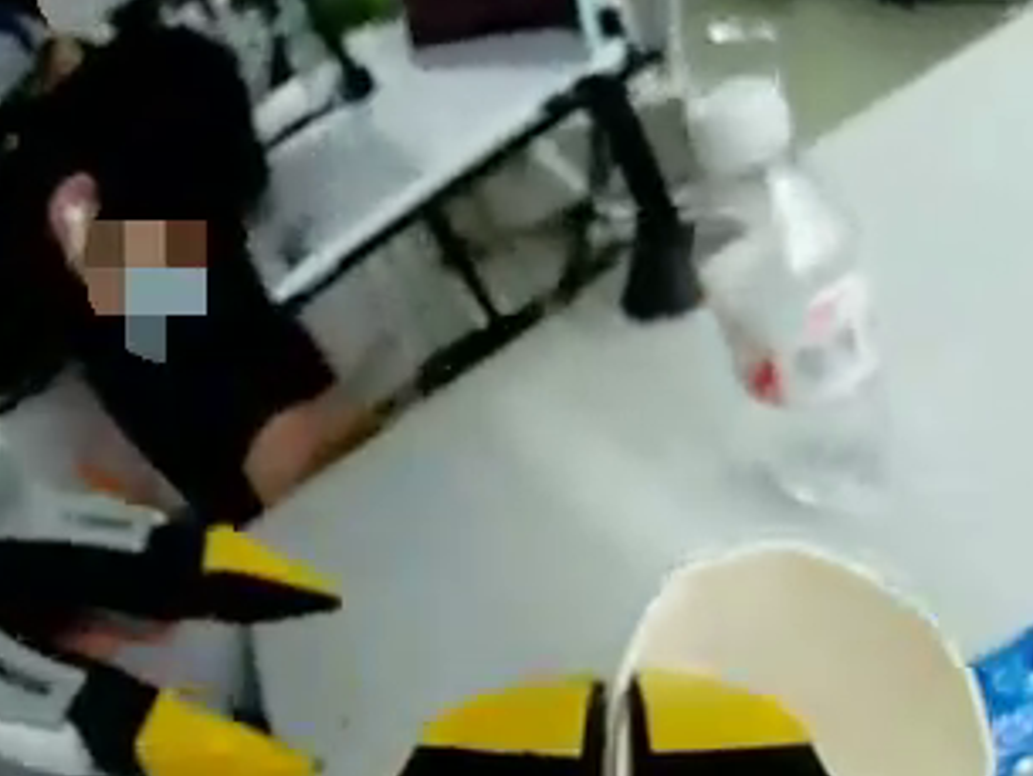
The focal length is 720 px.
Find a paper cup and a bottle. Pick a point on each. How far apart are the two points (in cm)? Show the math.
Paper cup: pixel (780, 621), depth ≈ 11.9 cm
Bottle: pixel (787, 299), depth ≈ 22.7 cm
Offset in the image plane ≈ 7.1 cm
Depth offset = 22.7 - 11.9 = 10.8 cm
Total distance = sqrt(offset in the image plane^2 + depth offset^2) = sqrt(7.1^2 + 10.8^2) = 12.9 cm
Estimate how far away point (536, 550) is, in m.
0.336
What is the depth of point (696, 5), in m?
4.244
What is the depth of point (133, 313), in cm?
43.0
